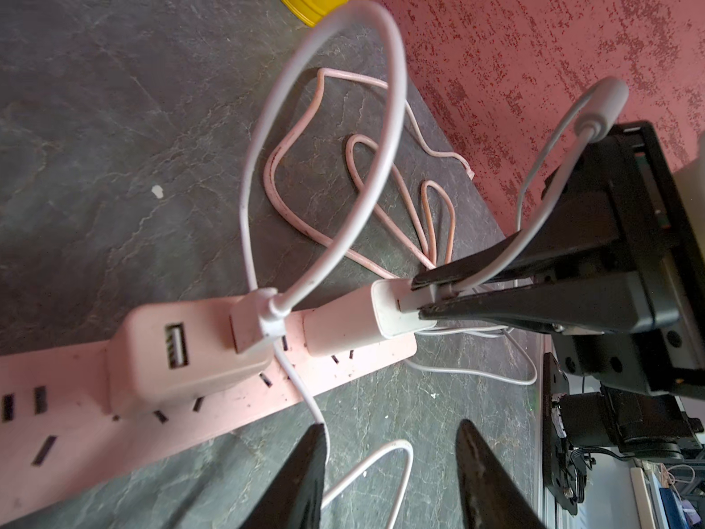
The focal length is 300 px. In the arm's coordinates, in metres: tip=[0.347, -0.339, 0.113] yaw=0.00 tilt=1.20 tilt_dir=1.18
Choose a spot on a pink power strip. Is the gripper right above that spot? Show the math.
Pink power strip: at (47, 439)
Going straight down, the gripper lands at: (254, 450)
Gap right in the image: about -0.078 m
Gap up in the image: about -0.001 m
Image right, in the arm's axes = (cos(yaw), sin(yaw)) = (cos(0.00), sin(0.00)) = (1.000, 0.000)
Image up, in the arm's axes = (-sin(yaw), cos(yaw)) = (0.000, 1.000)
Move = gap right * image right + gap up * image up = -0.078 * (1.000, 0.000) + (-0.001) * (0.000, 1.000) = (-0.078, -0.001) m
Target = tip + move = (0.347, -0.339) + (-0.078, -0.001) = (0.269, -0.340) m
Distance to move = sqrt((-0.078)^2 + (-0.001)^2) = 0.078 m
Lined up (within 0.02 m)? 0.078 >= 0.02, so no
